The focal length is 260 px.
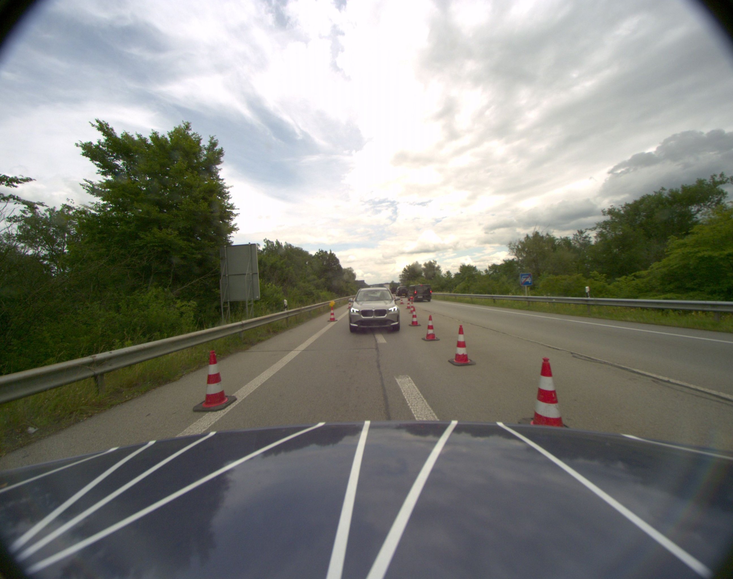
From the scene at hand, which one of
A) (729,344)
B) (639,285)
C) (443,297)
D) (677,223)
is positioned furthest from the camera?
(677,223)

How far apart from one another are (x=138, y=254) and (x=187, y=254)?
184cm

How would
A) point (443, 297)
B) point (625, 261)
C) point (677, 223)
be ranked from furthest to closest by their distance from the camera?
point (677, 223) → point (625, 261) → point (443, 297)

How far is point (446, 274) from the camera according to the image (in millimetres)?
75589

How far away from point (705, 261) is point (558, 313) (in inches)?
210

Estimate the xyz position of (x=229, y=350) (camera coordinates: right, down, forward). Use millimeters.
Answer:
(-3880, 1635, 7233)

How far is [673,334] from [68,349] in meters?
15.4

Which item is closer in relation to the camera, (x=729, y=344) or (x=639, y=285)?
(x=729, y=344)

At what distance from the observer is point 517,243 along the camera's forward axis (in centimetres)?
4070

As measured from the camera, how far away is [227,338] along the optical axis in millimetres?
7059

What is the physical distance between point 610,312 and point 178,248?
18.8 m

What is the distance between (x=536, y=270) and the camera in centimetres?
3967

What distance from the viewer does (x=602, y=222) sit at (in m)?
61.4

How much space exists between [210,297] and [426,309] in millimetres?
13662

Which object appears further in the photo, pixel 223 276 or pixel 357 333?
pixel 223 276

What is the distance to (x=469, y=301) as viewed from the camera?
916 inches

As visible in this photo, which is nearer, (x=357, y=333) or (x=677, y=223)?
(x=357, y=333)

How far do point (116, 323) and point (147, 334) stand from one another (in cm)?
78

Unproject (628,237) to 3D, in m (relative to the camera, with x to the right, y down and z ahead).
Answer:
(46.56, -9.80, 46.04)

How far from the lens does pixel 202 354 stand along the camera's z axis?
272 inches

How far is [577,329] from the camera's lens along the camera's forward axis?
8.91 m

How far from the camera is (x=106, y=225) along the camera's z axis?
9.23 m

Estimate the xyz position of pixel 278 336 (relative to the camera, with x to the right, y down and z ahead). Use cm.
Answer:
(-343, 170, 990)
